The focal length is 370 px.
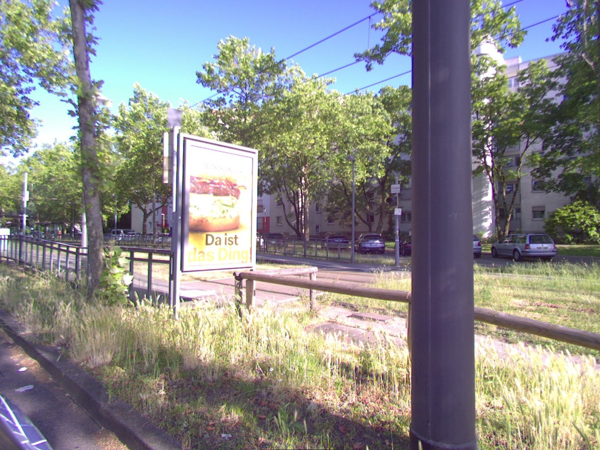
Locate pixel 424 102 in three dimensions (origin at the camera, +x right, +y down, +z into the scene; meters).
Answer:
(0.66, -0.63, 1.97)

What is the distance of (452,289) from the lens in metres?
8.60

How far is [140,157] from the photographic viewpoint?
1315 inches

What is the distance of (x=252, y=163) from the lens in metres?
6.26

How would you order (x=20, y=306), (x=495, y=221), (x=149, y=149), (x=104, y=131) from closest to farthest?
(x=104, y=131)
(x=20, y=306)
(x=149, y=149)
(x=495, y=221)

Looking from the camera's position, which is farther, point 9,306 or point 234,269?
point 9,306

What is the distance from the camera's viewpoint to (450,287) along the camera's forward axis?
28.5ft

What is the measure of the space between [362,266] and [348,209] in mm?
30761

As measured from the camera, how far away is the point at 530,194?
37954 millimetres

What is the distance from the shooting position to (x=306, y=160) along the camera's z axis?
32168mm

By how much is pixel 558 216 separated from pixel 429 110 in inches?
1467

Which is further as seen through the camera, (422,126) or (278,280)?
(278,280)

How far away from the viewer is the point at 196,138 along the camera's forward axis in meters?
5.54

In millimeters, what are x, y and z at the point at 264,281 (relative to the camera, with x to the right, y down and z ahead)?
(-1003, 1561, 10644)

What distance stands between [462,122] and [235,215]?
450 centimetres

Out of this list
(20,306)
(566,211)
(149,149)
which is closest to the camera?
(20,306)

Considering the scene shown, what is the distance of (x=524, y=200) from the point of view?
3822 cm

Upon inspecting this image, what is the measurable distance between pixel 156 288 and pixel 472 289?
7.41 metres

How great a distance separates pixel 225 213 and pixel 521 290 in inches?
283

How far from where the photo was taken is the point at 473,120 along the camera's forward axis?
6.36 feet

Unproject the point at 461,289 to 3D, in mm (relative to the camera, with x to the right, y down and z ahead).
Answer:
(3528, 1364, 8119)

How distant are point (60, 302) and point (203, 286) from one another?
10.5ft

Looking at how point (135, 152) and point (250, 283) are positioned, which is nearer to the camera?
point (250, 283)
